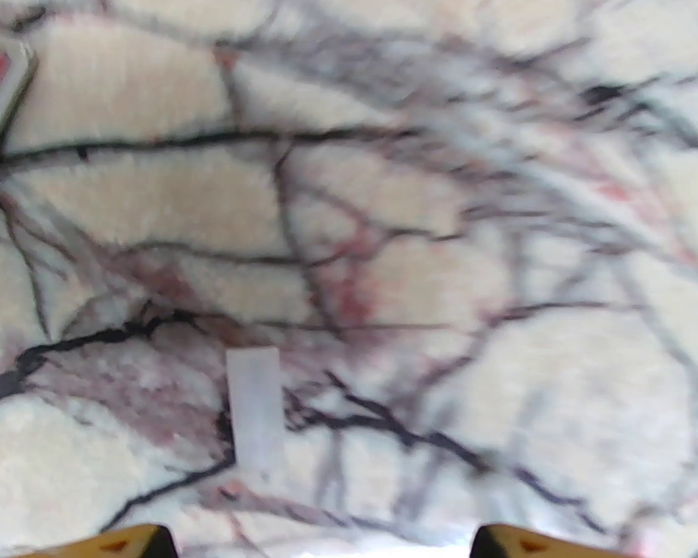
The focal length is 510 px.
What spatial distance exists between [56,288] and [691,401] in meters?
0.254

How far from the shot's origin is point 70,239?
0.459ft

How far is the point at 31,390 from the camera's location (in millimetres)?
137

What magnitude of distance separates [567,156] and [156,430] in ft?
0.554

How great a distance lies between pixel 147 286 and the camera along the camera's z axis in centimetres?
14.4

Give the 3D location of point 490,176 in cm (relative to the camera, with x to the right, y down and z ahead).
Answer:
(4.7, -3.4, 16.2)

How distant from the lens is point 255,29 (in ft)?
0.493

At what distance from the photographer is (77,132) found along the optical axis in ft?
0.460

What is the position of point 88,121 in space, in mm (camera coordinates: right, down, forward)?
(-83, -52, 141)

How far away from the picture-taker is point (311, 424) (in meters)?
0.152

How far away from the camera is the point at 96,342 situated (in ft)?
0.463

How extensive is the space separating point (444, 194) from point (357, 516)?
109mm

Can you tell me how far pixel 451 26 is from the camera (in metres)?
0.162

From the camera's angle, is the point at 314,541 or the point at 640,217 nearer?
the point at 314,541

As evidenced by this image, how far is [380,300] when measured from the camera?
0.511 feet

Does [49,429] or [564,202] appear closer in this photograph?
[49,429]

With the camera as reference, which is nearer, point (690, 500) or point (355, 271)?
point (355, 271)

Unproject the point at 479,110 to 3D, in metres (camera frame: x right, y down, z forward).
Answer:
(0.045, -0.058, 0.162)

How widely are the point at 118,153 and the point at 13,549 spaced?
0.149 metres

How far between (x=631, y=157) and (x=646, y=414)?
10.4 cm
